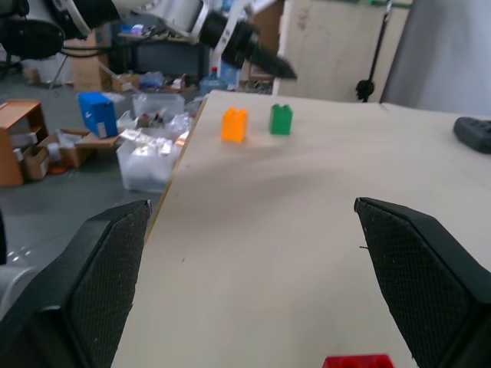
How wide is the green cube located at (281, 118) where the fingers would close on it (centimetres)? Answer: The breadth of the green cube located at (281, 118) is about 3.4 centimetres.
What is the distance between the camera and the orange-yellow cube located at (234, 125) (centimetres)? Answer: The depth of the orange-yellow cube located at (234, 125) is 43.9 centimetres.
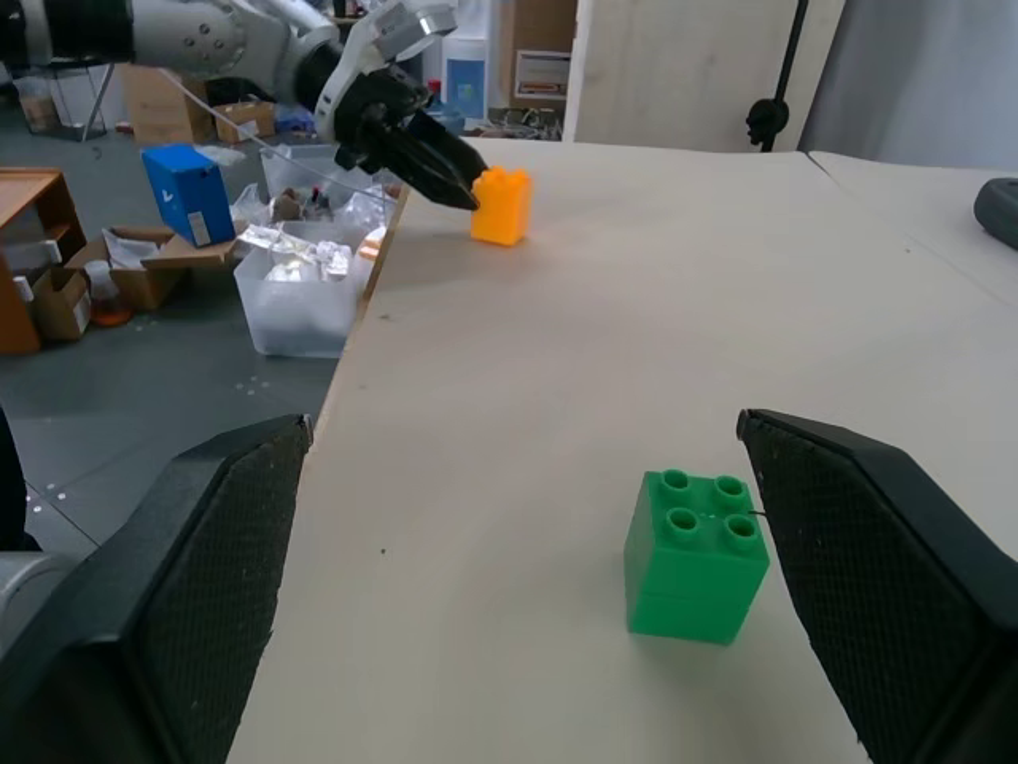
How wide is the orange cube located at (501, 207) where the fingers would close on it (centimetres)? Answer: The breadth of the orange cube located at (501, 207) is about 3.5 centimetres.
What is the distance between the camera and the green cube located at (695, 556) (centimetres)? Answer: The depth of the green cube located at (695, 556) is 17.0 centimetres.
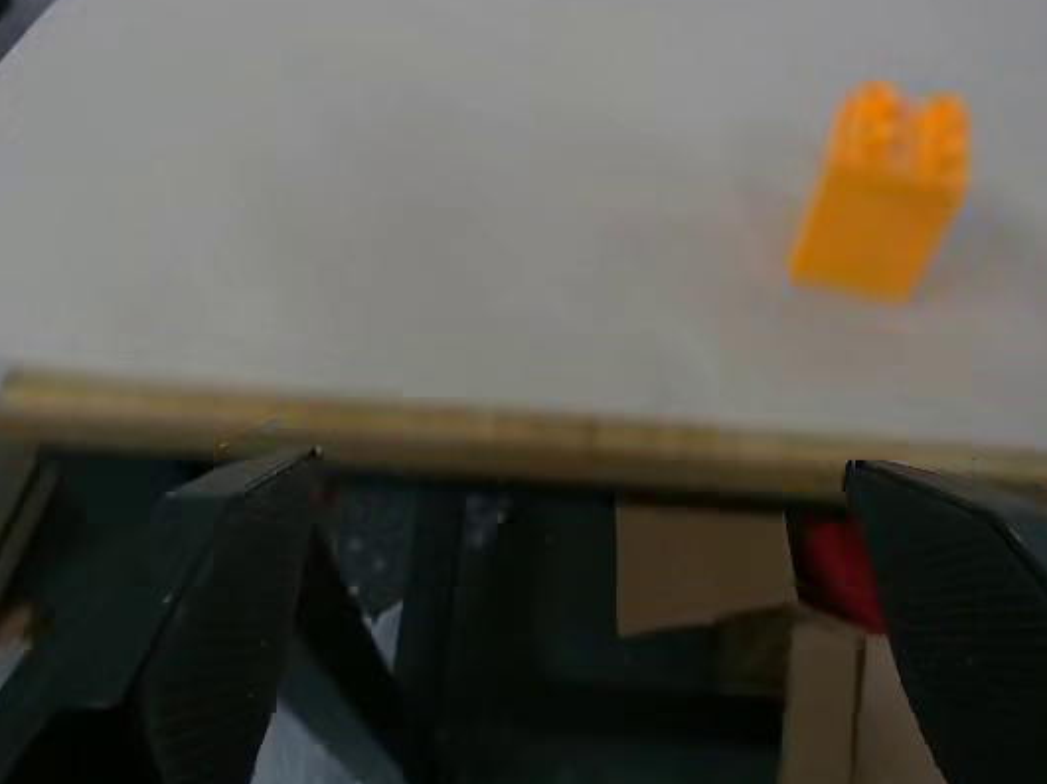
What is the distance between the camera and the orange cube located at (882, 194) (centimetres)? Answer: The depth of the orange cube located at (882, 194) is 18.3 centimetres.
